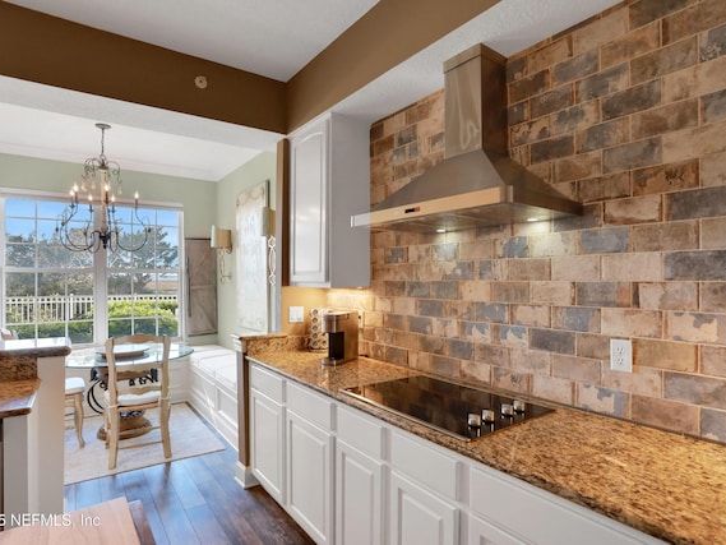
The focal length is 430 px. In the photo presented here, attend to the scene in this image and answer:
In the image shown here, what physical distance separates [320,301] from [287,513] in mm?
1421

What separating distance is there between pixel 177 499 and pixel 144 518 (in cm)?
209

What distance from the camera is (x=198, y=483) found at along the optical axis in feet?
10.1

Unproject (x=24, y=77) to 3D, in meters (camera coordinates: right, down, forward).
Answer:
(-1.76, -1.01, 2.24)

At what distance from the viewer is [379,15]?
2.24 m

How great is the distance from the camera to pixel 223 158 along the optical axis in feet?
16.1

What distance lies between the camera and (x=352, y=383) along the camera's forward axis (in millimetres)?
2194

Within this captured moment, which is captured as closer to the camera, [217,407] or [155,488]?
[155,488]

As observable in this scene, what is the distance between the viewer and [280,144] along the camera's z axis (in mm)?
3235

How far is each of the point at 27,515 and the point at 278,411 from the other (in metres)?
1.20

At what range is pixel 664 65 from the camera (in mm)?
1499

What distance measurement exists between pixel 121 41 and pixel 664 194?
9.43 ft

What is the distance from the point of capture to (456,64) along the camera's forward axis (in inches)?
78.1

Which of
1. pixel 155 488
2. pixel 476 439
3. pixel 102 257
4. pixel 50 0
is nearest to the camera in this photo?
pixel 476 439

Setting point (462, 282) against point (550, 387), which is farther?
point (462, 282)

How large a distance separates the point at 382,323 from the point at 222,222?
338 cm

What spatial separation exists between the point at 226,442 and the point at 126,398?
2.98ft

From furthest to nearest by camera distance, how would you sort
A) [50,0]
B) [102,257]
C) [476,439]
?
[102,257], [50,0], [476,439]

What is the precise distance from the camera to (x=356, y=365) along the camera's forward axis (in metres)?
2.65

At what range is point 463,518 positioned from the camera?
142 centimetres

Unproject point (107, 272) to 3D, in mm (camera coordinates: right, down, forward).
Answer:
(-2952, 0, 4989)

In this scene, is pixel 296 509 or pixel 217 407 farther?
pixel 217 407

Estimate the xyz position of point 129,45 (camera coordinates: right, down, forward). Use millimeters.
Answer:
(-1375, -1338, 2538)
